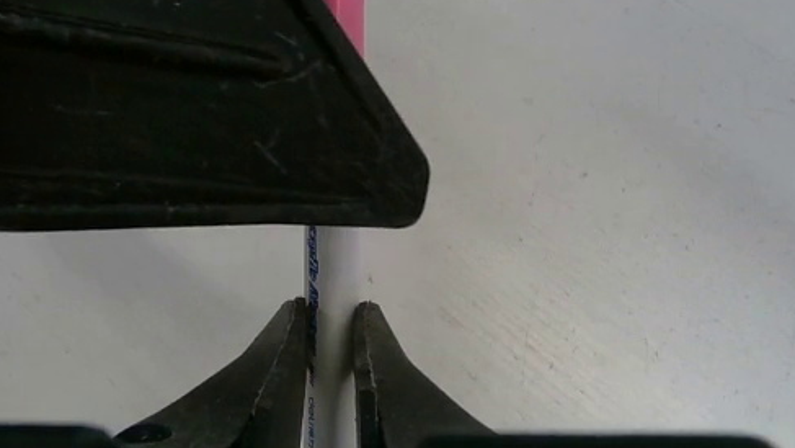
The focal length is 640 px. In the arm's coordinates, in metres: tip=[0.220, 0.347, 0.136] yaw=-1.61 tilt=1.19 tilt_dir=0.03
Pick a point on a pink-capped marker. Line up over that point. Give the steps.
Pink-capped marker: at (332, 264)
Going straight down, the gripper lands at: (332, 319)
Error right in the picture ≈ 0.003 m
Error up in the picture ≈ 0.009 m
Picture right, in the arm's axes = (cos(yaw), sin(yaw)) = (cos(-1.61), sin(-1.61)) = (-0.039, -0.999)
Picture up, in the arm's axes = (-sin(yaw), cos(yaw)) = (0.999, -0.039)
Move = error right × picture right + error up × picture up = 0.003 × (-0.039, -0.999) + 0.009 × (0.999, -0.039) = (0.009, -0.003) m
New position = tip + move = (0.220, 0.347) + (0.009, -0.003) = (0.229, 0.344) m
Distance to move = √(0.009² + (-0.003)²) = 0.009 m
Lined up already (within 0.02 m)? 0.009 < 0.02, so yes
